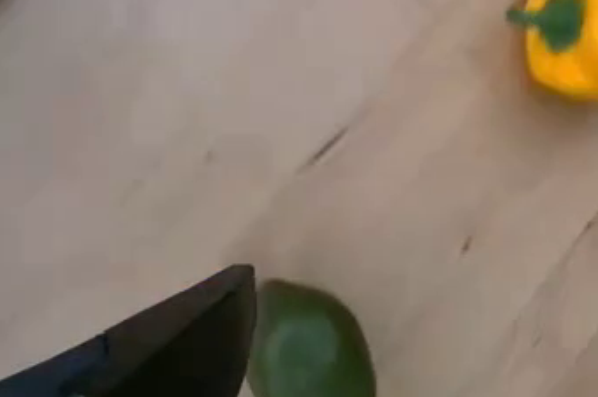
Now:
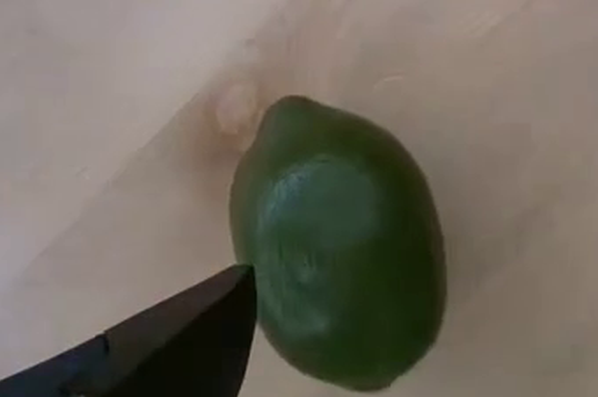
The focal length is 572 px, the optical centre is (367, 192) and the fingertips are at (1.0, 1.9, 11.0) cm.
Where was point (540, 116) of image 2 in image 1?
[412, 264]
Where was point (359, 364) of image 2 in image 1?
out of view
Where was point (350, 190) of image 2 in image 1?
[319, 333]
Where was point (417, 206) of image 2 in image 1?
[356, 335]
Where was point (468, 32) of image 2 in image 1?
[366, 223]
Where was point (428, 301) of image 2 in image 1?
[367, 391]
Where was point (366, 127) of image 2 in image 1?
[320, 294]
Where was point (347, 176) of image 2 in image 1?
[316, 325]
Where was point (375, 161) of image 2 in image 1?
[330, 314]
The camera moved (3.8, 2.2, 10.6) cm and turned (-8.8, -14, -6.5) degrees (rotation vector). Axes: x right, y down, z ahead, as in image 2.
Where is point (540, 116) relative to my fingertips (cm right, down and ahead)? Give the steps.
Match in image 1: (412, 264)
Lens distortion: small
Without the rotation = (412, 264) rotated by (8.8, 14, 6.5) degrees = (553, 190)
Shift in y = 190 - 116 = 74 px
Pixels from centre = 190 - 192 = -2 px
Depth = (focal length * move down - pixels from centre * move ahead) / shift = (572 * 2.2 - (-2) * 10.6) / 74 = (1258.4 - (-21.2)) / 74 = 1279.6 / 74 = 17.3 cm
Right of the camera = (x - centre x) * depth / focal length = (540 - 367) * 17.3 / 572 = 5.2 cm
Down from the camera = (y - centre y) * depth / focal length = (116 - 192) * 17.3 / 572 = -2.3 cm
Offset = (right, down, depth) - fingertips = (5.2, -2.3, 17.3) - (1.0, 1.9, 11.0) = (4.2, -4.2, 6.3) cm
If I closed now, would that point be between the fingertips? no
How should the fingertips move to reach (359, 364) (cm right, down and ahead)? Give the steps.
Match in image 1: out of view, so can't triangulate
Depth by eye ≈ 13.8 cm
Right of the camera = (x - centre x) * depth / focal length = (359 - 367) * 13.8 / 572 = -0.2 cm
Down from the camera = (y - centre y) * depth / focal length = (364 - 192) * 13.8 / 572 = 4.1 cm
Offset = (right, down, depth) - fingertips = (-0.2, 4.1, 13.8) - (1.0, 1.9, 11.0) = (-1.2, 2.2, 2.8) cm
If I closed now, would that point be between the fingertips? no
